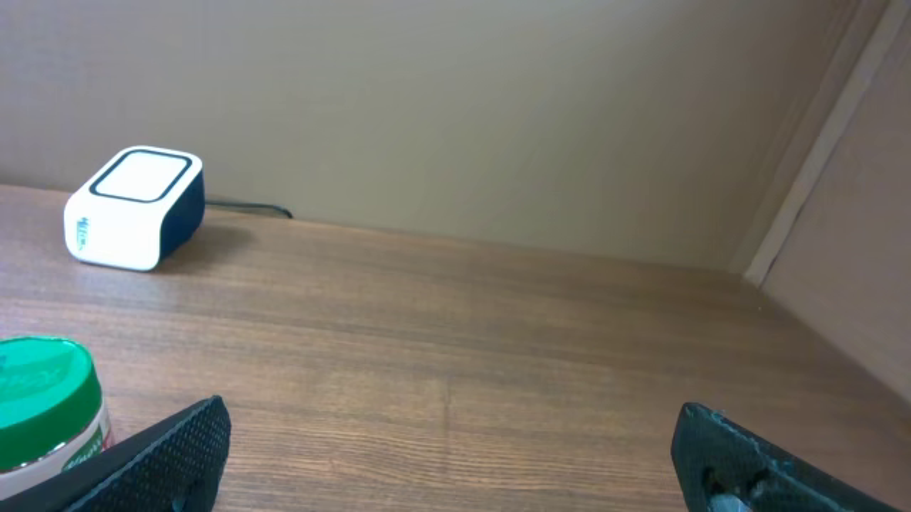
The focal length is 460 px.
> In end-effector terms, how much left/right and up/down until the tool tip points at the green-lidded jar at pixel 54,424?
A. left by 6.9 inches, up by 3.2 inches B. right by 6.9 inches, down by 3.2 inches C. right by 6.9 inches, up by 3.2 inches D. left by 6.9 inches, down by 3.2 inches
D. left by 6.9 inches, down by 3.2 inches
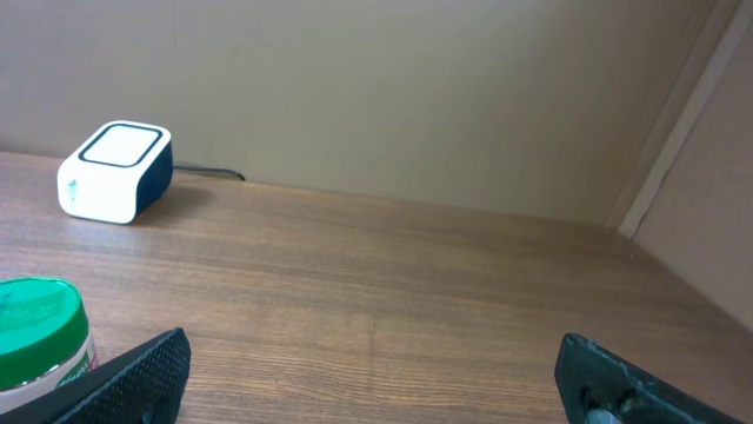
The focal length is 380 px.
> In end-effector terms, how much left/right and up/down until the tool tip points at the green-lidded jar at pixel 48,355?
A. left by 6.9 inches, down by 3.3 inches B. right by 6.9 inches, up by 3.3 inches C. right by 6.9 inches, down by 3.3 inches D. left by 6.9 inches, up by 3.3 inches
A. left by 6.9 inches, down by 3.3 inches
